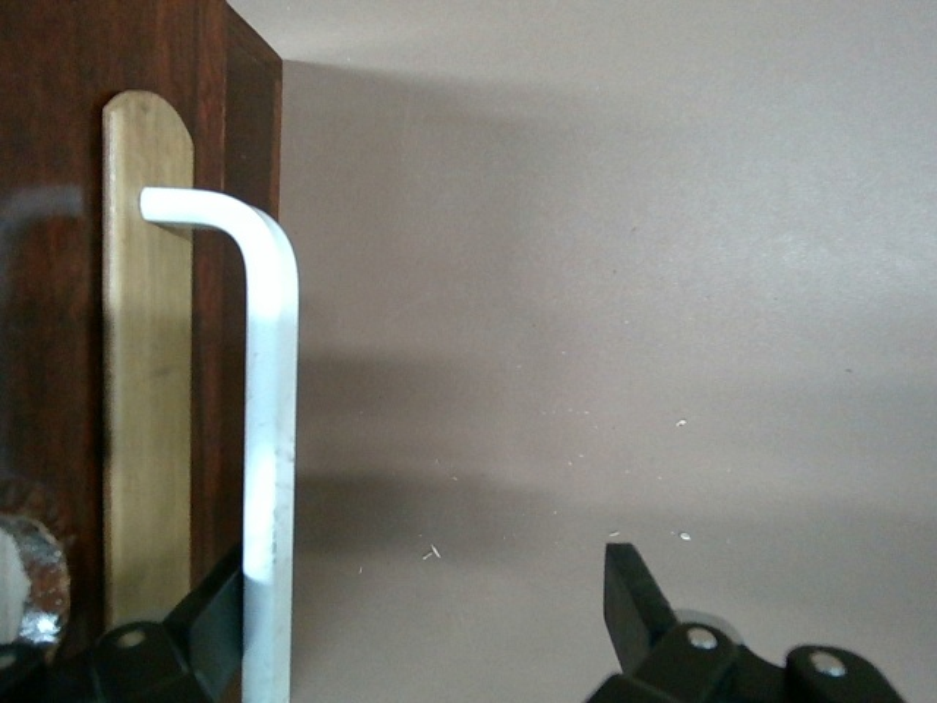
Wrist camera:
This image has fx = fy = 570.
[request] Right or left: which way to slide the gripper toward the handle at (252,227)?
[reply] left
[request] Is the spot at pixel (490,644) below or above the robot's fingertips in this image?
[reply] below
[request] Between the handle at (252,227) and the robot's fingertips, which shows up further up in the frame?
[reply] the handle at (252,227)
